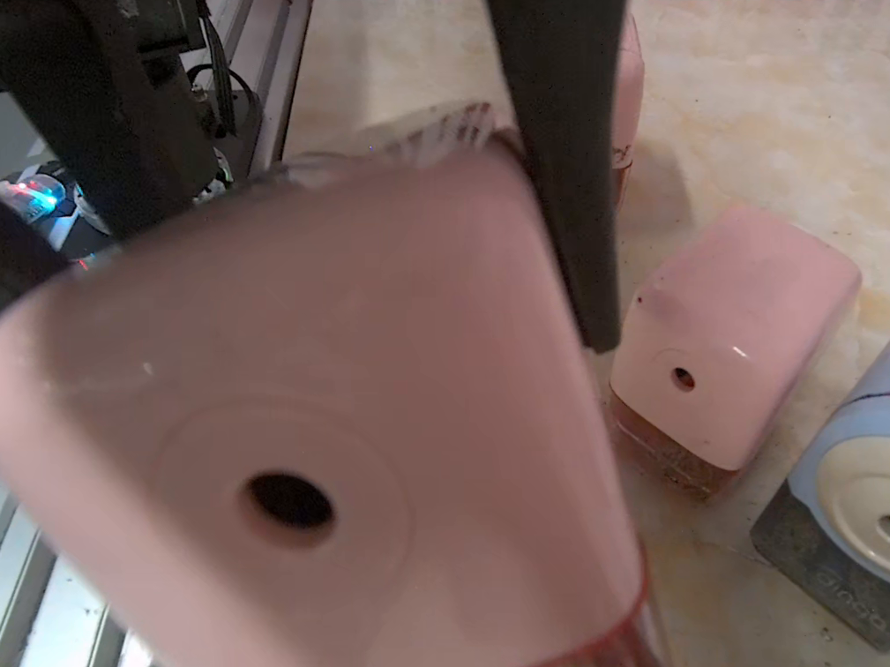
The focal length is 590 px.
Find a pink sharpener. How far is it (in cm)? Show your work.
Location: (735, 314)
Opposite edges: (638, 291), (791, 389)
Span in the image = √((791 - 638)² + (389 - 291)²) = 182 px
Real span ≈ 5.3 cm
Depth = focal length · real span / span in the image = 590 · 5.3 / 182 = 17.2 cm
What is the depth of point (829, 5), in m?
0.524
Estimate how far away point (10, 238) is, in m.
0.066
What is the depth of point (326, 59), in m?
0.426
